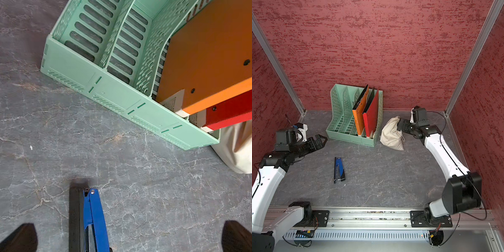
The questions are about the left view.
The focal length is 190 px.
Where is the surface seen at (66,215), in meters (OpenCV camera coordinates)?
(-0.087, 0.123, 0.291)

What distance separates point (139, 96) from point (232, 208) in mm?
363

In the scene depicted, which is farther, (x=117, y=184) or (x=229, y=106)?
(x=117, y=184)

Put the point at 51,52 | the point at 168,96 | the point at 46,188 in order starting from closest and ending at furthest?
the point at 51,52, the point at 46,188, the point at 168,96

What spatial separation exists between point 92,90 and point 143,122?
112 mm

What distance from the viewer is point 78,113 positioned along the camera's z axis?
33.5cm

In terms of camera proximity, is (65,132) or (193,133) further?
(193,133)

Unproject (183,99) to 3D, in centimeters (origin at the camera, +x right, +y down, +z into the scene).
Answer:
(9.6, -4.2, 32.3)

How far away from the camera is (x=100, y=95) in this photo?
0.332 metres

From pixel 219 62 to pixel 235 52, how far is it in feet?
0.080

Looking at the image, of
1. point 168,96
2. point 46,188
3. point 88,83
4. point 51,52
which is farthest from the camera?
point 168,96

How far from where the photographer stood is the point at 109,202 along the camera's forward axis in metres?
0.327

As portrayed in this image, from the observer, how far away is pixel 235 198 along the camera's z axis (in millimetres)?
477

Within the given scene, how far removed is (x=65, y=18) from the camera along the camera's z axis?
30.0cm

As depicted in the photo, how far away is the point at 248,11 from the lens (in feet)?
0.869

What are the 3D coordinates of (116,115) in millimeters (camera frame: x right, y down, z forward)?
(-18, -19, 370)

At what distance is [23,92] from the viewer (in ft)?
0.992

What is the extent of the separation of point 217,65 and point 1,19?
34.0 centimetres

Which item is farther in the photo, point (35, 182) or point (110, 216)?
point (110, 216)

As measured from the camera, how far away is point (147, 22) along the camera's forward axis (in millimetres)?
459

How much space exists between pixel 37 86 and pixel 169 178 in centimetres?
29.2

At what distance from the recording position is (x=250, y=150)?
359 mm

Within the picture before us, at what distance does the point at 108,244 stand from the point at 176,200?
165 mm
